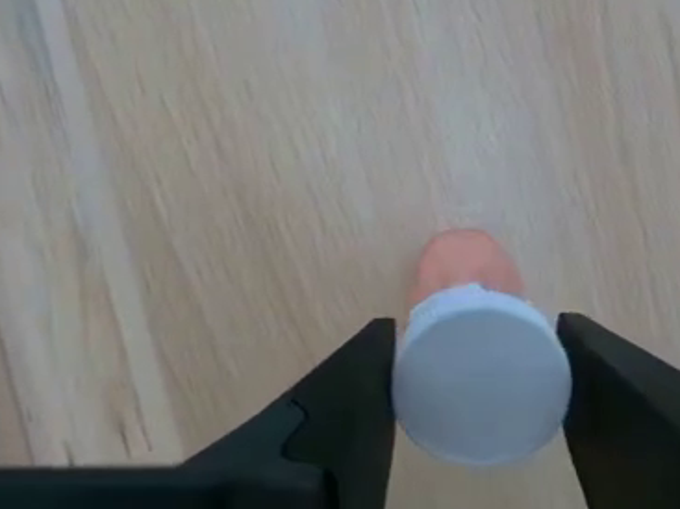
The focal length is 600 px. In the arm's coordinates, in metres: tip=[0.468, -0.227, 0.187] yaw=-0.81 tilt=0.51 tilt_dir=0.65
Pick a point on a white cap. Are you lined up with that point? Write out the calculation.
White cap: at (480, 367)
Going straight down, the gripper lands at: (475, 342)
Offset right in the image ≈ -0.003 m
Offset up in the image ≈ -0.003 m
Image right, in the arm's axes = (cos(yaw), sin(yaw)) = (cos(-0.81), sin(-0.81)) = (0.689, -0.724)
Image up, in the arm's axes = (-sin(yaw), cos(yaw)) = (0.724, 0.689)
Move = offset right × image right + offset up × image up = -0.003 × (0.689, -0.724) + (-0.003) × (0.724, 0.689) = (-0.004, 0.000) m
Target = tip + move = (0.468, -0.227) + (-0.004, 0.000) = (0.464, -0.227) m
Length of the move = √((-0.004)² + 0.000²) = 0.004 m
Lined up (within 0.02 m)? 0.004 < 0.02, so yes
